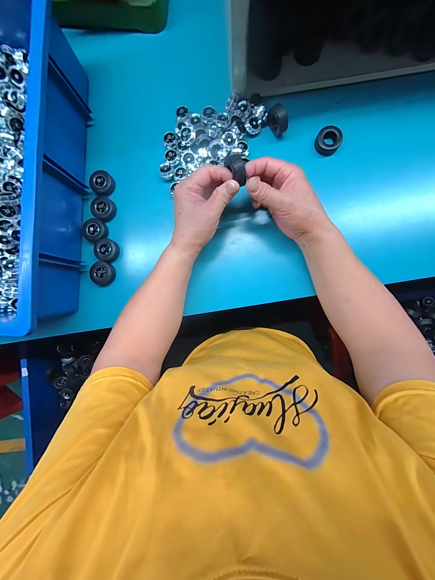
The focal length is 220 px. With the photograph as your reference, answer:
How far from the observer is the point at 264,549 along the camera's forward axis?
0.130 m

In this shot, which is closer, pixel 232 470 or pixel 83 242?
pixel 232 470

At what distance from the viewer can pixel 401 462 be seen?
16.6cm

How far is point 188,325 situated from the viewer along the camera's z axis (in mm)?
555

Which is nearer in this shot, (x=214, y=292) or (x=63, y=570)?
(x=63, y=570)

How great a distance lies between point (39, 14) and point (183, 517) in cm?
55.1

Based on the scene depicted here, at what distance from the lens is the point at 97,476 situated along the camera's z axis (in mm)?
172

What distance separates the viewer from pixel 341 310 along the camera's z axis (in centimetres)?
29.8

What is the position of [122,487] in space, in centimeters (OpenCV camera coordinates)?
(-7.4, 15.2, 16.6)

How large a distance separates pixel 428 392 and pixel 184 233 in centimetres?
31.9

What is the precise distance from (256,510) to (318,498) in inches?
1.75

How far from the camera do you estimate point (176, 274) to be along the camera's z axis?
30.2 centimetres

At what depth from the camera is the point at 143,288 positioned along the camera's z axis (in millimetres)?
307

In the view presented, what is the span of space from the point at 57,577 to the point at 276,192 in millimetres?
367

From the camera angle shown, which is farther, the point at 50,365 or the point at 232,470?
the point at 50,365

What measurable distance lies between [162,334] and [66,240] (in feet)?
0.737

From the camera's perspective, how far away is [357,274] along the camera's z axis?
0.926 feet

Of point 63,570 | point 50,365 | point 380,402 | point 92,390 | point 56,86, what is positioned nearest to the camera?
point 63,570

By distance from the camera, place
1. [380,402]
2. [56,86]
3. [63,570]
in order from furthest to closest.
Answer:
[56,86], [380,402], [63,570]

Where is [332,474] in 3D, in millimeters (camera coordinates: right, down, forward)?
(87, 139, 162)

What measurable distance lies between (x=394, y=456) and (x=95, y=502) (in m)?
0.233

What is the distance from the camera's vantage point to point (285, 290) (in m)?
0.349

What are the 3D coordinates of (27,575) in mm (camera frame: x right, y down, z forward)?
(-116, 175, 131)
